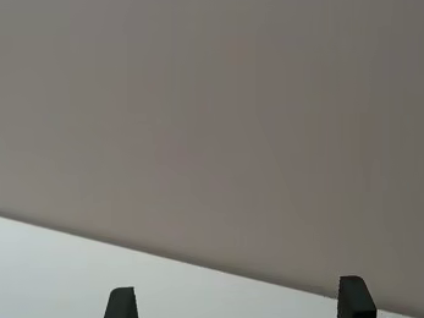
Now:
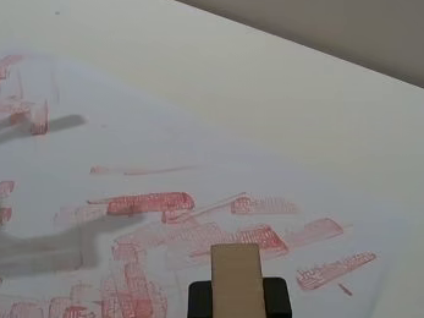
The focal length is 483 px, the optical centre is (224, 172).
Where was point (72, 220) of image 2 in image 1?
out of view
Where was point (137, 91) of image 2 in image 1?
out of view
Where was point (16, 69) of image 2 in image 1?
out of view
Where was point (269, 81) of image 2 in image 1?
[91, 284]
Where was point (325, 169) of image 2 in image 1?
out of view
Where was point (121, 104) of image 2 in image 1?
out of view
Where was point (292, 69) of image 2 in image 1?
[110, 271]
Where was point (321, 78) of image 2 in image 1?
[131, 275]
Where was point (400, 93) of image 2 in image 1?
[187, 277]
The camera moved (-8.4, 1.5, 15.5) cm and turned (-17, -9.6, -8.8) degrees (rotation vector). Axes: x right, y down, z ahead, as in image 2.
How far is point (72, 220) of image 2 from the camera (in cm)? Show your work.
Match in image 1: out of view, so can't triangulate
Depth by eye ≈ 22.8 cm
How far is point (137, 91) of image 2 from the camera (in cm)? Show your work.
Match in image 1: out of view, so can't triangulate
Depth by eye ≈ 31.5 cm
